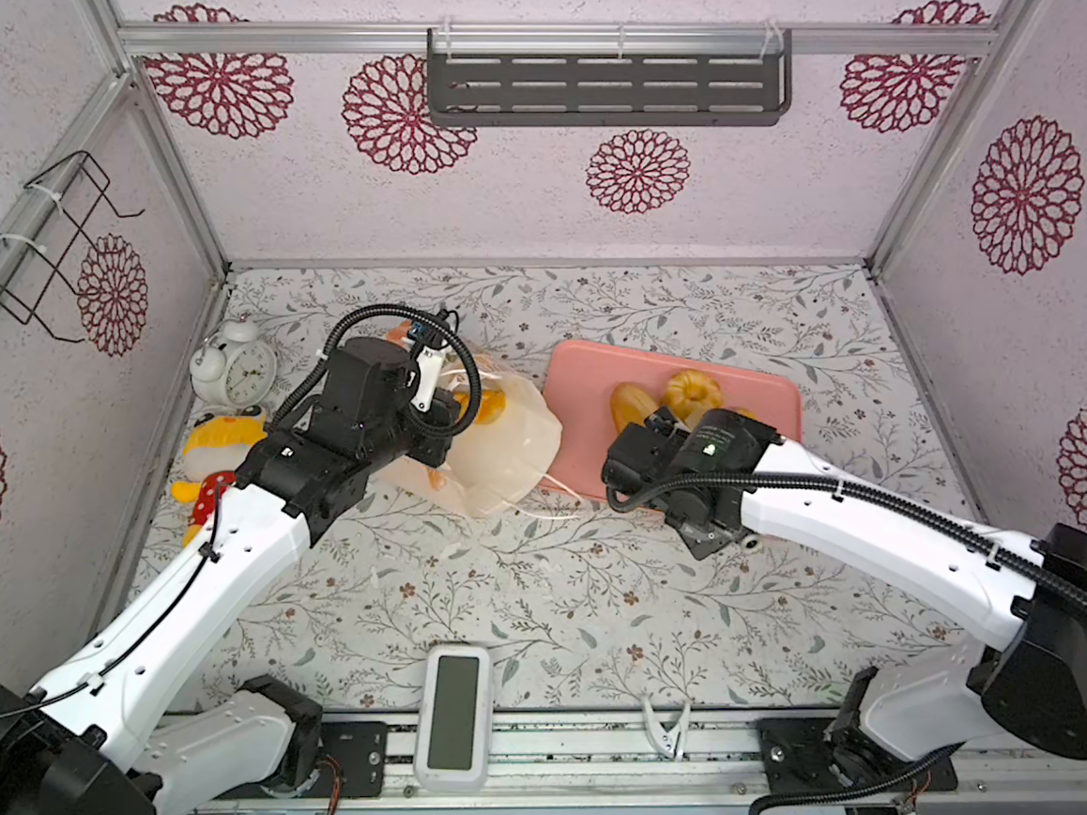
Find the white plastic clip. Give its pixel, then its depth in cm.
(668, 744), 75.3 cm
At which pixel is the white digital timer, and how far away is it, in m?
(452, 750), 0.724 m
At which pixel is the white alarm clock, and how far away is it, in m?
(238, 370), 0.999 m
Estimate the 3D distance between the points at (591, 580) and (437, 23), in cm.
75.6
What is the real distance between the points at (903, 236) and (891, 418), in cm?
35.6
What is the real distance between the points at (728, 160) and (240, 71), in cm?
75.7
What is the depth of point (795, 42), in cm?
92.6
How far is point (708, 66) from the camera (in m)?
0.96
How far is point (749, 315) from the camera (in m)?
1.17
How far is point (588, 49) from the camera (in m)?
0.95
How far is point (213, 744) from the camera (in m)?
0.55
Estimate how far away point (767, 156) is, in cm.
112.4
